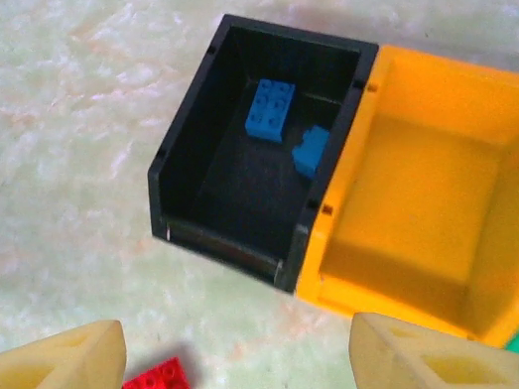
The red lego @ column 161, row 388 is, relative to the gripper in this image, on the left.
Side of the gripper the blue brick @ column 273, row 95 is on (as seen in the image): right
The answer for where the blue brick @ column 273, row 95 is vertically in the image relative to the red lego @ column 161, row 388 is up.
